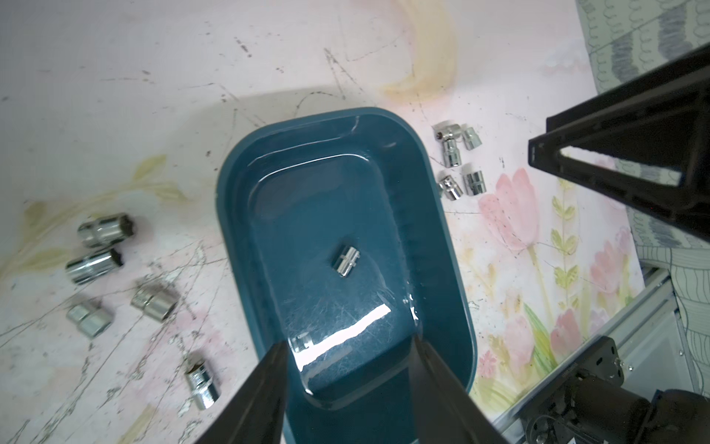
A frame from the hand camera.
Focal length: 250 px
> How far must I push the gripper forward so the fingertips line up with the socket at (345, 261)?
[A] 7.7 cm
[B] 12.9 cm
B
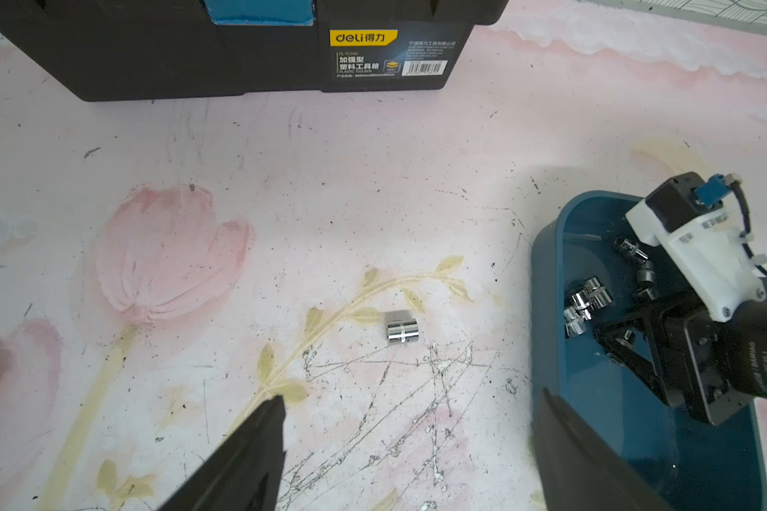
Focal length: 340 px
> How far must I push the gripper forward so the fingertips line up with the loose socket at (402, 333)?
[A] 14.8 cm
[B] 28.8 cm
A
